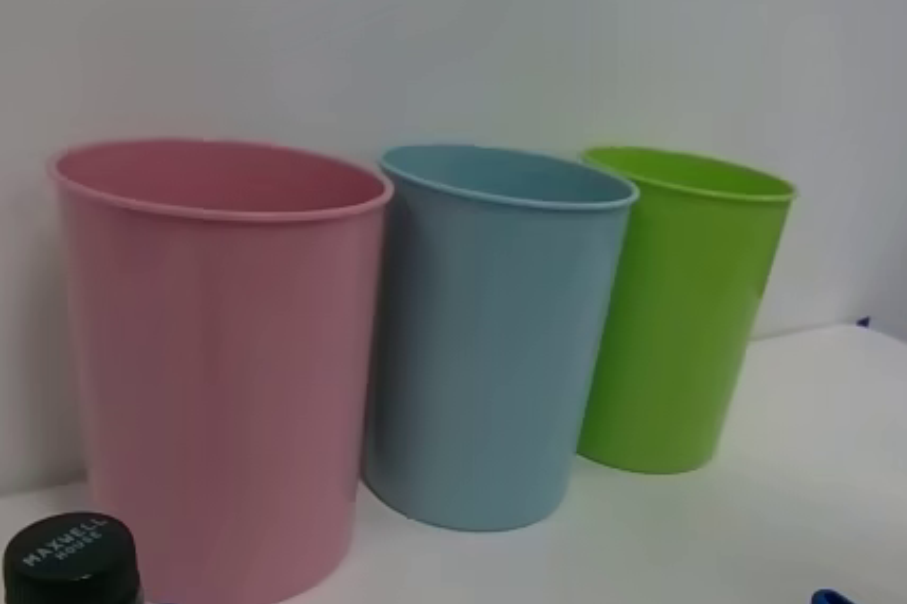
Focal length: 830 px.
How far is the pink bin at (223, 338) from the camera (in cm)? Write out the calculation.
Physical span ~ 14.0 cm
Edges: (79, 375), (365, 375)
Apparent span = 365 - 79 = 286 px
Distance = focal length * physical span / apparent span = 830 * 14.0 / 286 = 40.6 cm
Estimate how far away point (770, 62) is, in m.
0.739
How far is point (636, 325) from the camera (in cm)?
59.6
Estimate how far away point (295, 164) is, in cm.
48.6
